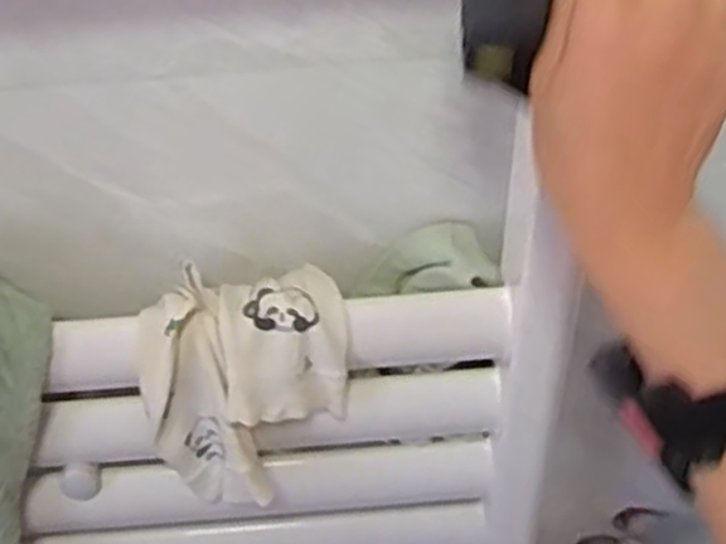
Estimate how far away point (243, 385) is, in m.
0.47
